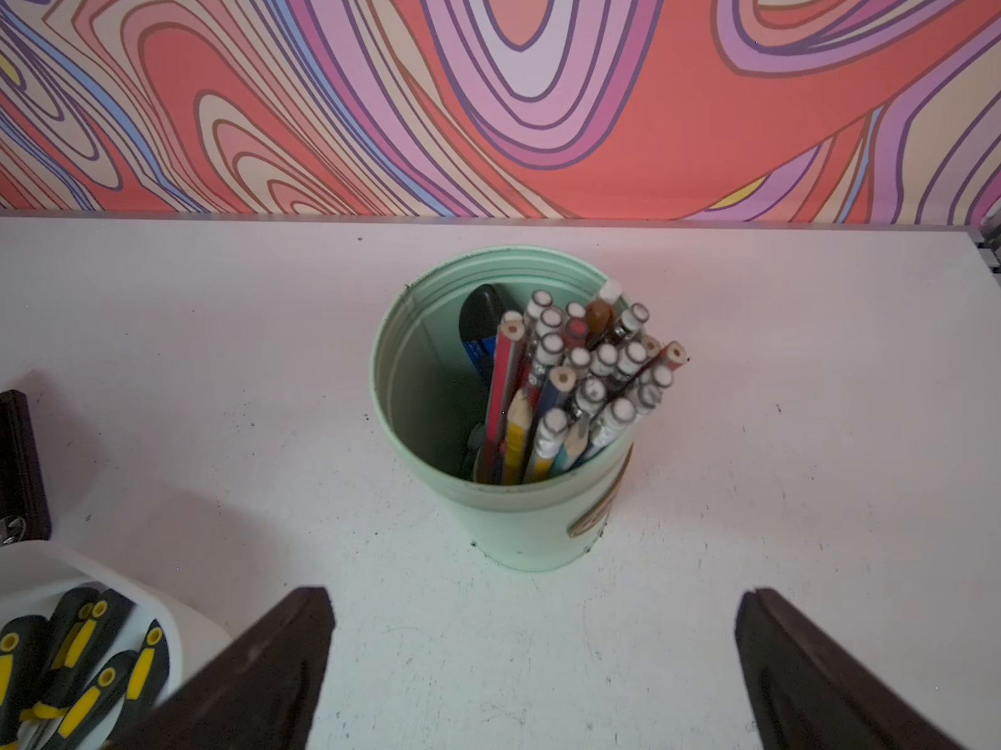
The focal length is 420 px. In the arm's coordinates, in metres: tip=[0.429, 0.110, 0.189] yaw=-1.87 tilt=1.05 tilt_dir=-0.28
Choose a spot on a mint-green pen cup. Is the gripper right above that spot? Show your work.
Mint-green pen cup: pixel (534, 524)
Going straight down, the gripper lands at: (556, 651)
Offset right in the picture ≈ -0.006 m
Offset up in the picture ≈ 0.035 m
Picture right, in the arm's axes = (cos(yaw), sin(yaw)) = (cos(-1.87), sin(-1.87)) = (-0.295, -0.956)
Picture up, in the arm's axes = (-sin(yaw), cos(yaw)) = (0.956, -0.295)
Move = offset right × picture right + offset up × picture up = -0.006 × (-0.295, -0.956) + 0.035 × (0.956, -0.295) = (0.035, -0.005) m
Target = tip + move = (0.429, 0.110) + (0.035, -0.005) = (0.464, 0.105) m
Length of the move = √(0.035² + (-0.005)²) = 0.035 m
Lined up (within 0.02 m)? 0.035 ≥ 0.02, so no
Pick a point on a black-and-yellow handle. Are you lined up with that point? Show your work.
Black-and-yellow handle: pixel (105, 689)
Going straight down, the gripper lands at: (556, 651)
Offset right in the picture ≈ -0.255 m
Offset up in the picture ≈ -0.021 m
Picture right, in the arm's axes = (cos(yaw), sin(yaw)) = (cos(-1.87), sin(-1.87)) = (-0.295, -0.956)
Picture up, in the arm's axes = (-sin(yaw), cos(yaw)) = (0.956, -0.295)
Move = offset right × picture right + offset up × picture up = -0.255 × (-0.295, -0.956) + (-0.021) × (0.956, -0.295) = (0.055, 0.250) m
Target = tip + move = (0.429, 0.110) + (0.055, 0.250) = (0.484, 0.360) m
Length of the move = √(0.055² + 0.250²) = 0.256 m
Lined up (within 0.02 m)? 0.256 ≥ 0.02, so no
